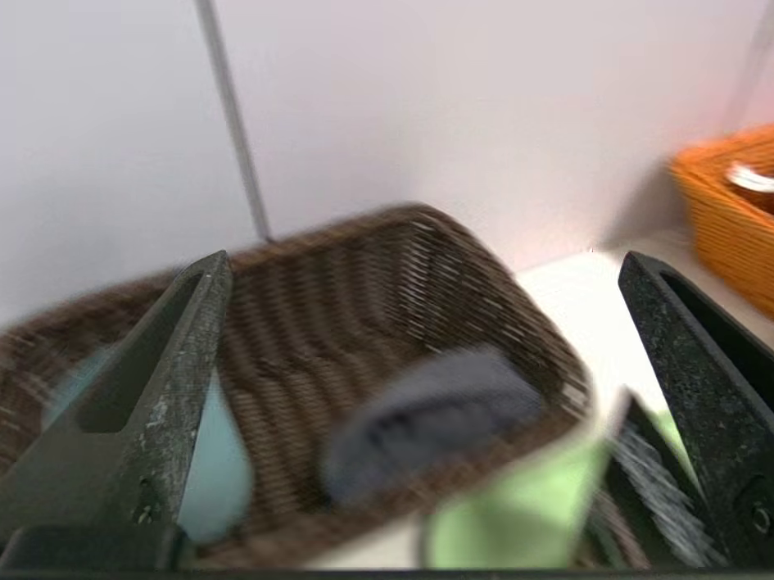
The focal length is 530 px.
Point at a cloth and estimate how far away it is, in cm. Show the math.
Pixel: (461, 396)
Edges: (322, 470), (515, 371)
Size in pixels = sqrt((515 - 322)**2 + (470 - 371)**2) = 217 px
Physical size ~ 11.4 cm
Distance = focal length * physical size / size in pixels = 530 * 11.4 / 217 = 27.8 cm
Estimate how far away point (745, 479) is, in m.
0.078
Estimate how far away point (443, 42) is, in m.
0.316
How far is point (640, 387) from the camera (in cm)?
37.0
